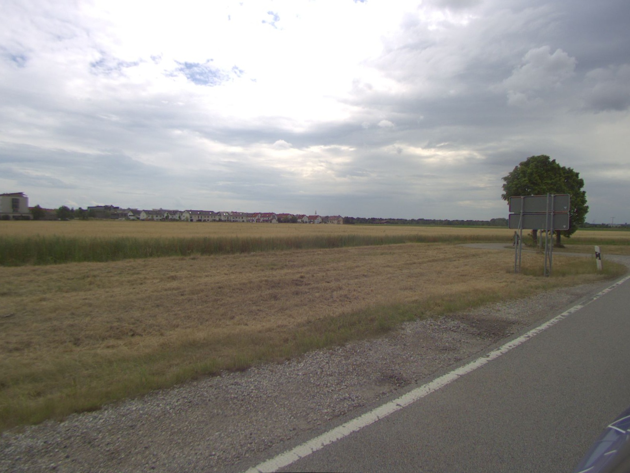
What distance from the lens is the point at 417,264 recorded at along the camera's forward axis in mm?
17231

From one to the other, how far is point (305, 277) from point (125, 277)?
17.6 ft

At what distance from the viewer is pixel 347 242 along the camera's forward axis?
2985 centimetres

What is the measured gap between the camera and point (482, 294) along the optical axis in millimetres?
8724

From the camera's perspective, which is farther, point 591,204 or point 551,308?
point 591,204

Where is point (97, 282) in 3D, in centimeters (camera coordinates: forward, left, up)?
(1029, 579, -116)

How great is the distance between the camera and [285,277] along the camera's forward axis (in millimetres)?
11817

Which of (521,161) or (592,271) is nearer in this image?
(592,271)

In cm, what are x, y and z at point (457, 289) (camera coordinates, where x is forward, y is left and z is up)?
(996, -360, -130)

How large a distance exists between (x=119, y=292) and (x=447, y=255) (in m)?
17.4

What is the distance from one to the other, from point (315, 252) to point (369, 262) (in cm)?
553

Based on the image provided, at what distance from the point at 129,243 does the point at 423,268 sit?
1265 cm

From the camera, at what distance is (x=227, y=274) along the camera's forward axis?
12723mm

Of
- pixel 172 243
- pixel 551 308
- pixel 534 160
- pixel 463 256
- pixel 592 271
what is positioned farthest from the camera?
pixel 534 160

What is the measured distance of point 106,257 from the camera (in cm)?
1606

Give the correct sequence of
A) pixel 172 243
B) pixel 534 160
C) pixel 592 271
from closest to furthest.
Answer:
pixel 592 271
pixel 172 243
pixel 534 160

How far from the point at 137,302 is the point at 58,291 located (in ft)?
8.72

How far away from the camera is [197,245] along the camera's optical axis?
67.4 ft

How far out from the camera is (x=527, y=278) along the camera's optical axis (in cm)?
1269

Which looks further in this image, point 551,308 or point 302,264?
point 302,264

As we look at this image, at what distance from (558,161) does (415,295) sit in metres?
34.1

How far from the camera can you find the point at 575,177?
40330 millimetres

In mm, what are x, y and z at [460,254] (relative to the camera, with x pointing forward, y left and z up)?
(22679, -8352, -1011)
